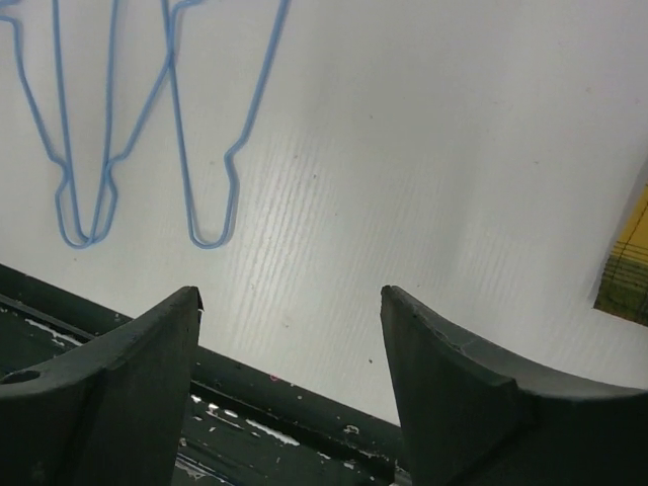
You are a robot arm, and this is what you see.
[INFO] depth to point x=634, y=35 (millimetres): 267
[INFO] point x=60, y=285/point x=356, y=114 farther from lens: point x=60, y=285
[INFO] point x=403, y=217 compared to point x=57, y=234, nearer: point x=403, y=217
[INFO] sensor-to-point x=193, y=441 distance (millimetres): 370
